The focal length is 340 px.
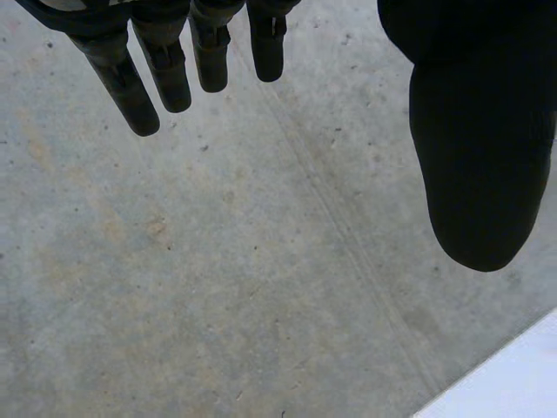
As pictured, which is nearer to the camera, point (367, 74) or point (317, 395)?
point (317, 395)

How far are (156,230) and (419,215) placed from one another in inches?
16.09

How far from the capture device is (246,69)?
56.2 cm

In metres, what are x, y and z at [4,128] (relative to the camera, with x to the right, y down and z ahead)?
(-0.393, -0.120, 0.485)

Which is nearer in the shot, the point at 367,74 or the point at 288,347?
the point at 288,347

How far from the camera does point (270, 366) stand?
471 millimetres

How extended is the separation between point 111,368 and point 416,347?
1.405 feet

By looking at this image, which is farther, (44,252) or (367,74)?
(367,74)

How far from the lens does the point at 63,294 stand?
0.453 metres

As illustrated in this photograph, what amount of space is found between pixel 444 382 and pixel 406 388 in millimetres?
60

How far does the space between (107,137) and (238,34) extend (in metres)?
0.273

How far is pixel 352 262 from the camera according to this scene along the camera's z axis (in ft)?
1.708

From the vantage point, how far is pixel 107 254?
47.2 cm

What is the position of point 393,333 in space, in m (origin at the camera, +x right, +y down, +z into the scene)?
(0.170, 0.181, 0.507)

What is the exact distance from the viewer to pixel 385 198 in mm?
551

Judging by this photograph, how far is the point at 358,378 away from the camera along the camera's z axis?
0.485 metres

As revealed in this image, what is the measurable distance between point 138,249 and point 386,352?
0.387 meters

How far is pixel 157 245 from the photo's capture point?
0.483m

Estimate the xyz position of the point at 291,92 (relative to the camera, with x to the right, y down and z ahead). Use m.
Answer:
(0.021, -0.198, 0.566)

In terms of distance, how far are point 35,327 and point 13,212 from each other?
0.159 metres

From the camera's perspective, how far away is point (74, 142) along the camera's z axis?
1.626ft
